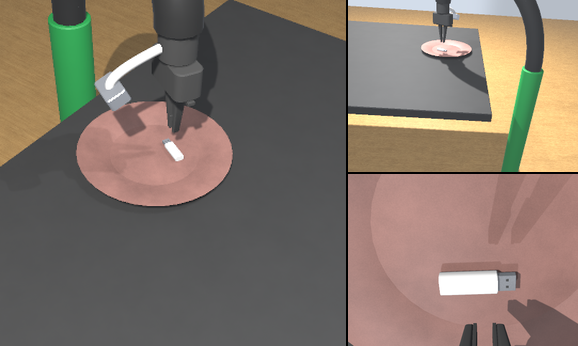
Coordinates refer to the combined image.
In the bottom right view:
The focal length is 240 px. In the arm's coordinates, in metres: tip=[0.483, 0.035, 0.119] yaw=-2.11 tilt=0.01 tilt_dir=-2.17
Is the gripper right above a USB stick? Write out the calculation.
USB stick: at (476, 282)
Where the gripper would land: (483, 289)
Offset right in the image: about -0.005 m
Offset up in the image: about 0.005 m
Image right, in the arm's axes = (cos(yaw), sin(yaw)) = (cos(-2.11), sin(-2.11)) = (-0.513, -0.858)
Image up, in the arm's axes = (-sin(yaw), cos(yaw)) = (0.858, -0.513)
Move = offset right * image right + offset up * image up = -0.005 * (-0.513, -0.858) + 0.005 * (0.858, -0.513) = (0.007, 0.002) m
Goal = tip + move = (0.483, 0.035) + (0.007, 0.002) = (0.490, 0.037) m
Length of the move = sqrt(0.007^2 + 0.002^2) = 0.007 m
Lined up (within 0.02 m)? 0.007 < 0.02, so yes
